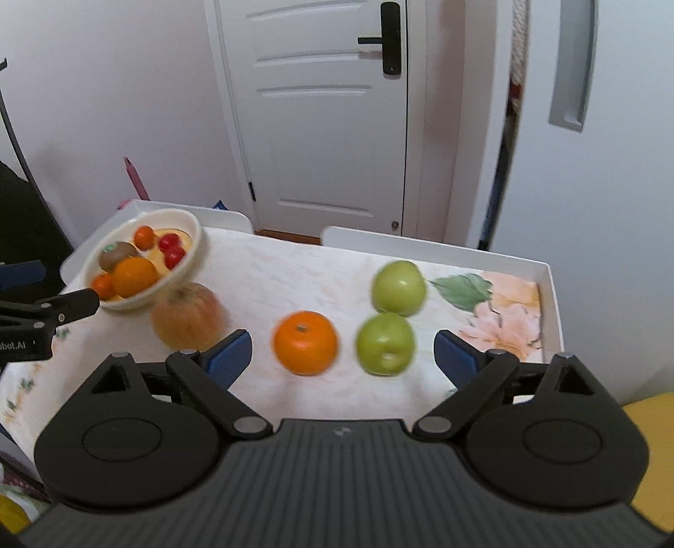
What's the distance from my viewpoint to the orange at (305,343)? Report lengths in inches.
Approximately 9.9 in.

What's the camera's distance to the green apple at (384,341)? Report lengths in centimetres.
Around 24.4 cm.

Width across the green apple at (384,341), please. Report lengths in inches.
Something like 1.9 in.

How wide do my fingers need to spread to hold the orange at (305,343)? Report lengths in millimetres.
It measures about 55 mm.

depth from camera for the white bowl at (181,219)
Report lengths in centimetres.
Somewhere near 43.4 cm.

